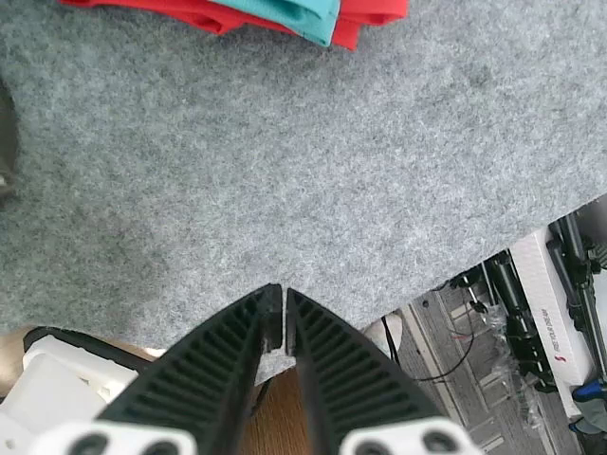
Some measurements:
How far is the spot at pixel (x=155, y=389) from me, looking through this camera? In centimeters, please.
8.7
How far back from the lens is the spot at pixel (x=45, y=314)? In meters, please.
0.210
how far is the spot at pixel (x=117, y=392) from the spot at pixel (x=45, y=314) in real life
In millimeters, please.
52
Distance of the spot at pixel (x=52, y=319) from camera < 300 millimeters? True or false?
True
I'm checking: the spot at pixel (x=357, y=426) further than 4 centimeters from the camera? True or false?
True
